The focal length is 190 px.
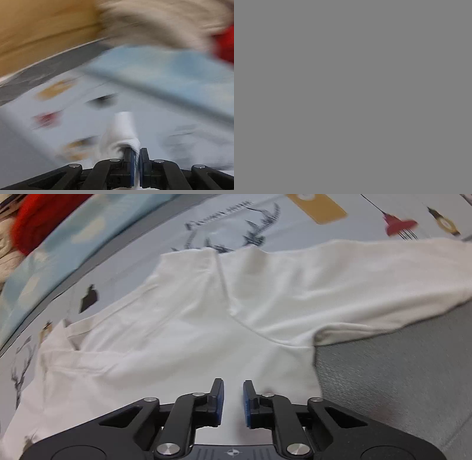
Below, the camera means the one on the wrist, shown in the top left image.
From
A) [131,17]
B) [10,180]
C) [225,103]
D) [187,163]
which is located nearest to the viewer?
[10,180]

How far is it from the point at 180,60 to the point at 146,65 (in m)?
0.128

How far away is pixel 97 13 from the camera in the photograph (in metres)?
0.904

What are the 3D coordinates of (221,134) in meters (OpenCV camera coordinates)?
(0.262, 0.097, 0.410)

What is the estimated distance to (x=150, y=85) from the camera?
1.928ft

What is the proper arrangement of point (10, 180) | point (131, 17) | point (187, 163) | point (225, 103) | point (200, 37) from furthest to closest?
point (131, 17)
point (200, 37)
point (225, 103)
point (187, 163)
point (10, 180)

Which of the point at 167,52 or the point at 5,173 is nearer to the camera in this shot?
the point at 5,173

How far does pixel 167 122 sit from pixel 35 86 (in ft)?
1.392

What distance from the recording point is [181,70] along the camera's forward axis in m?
0.629

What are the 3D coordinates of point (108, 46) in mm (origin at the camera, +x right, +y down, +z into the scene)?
(-45, -234, 884)

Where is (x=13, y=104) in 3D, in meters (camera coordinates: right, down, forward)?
(-0.308, 0.023, 0.492)

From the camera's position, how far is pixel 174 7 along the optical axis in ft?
2.288

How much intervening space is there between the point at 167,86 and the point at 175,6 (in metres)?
0.378

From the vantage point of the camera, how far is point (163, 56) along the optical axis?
68.4cm

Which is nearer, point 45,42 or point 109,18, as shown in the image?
point 45,42

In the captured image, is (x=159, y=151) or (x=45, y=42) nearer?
(x=159, y=151)

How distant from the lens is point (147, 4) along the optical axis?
73.9cm

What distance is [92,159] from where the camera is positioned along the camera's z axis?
0.350 m

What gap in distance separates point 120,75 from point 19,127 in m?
0.374

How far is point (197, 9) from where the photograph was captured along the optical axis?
2.158 feet

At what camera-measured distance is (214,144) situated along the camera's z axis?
379 millimetres

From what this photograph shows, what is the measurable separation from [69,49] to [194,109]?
0.623m

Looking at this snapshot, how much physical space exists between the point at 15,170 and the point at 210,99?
54.2 centimetres
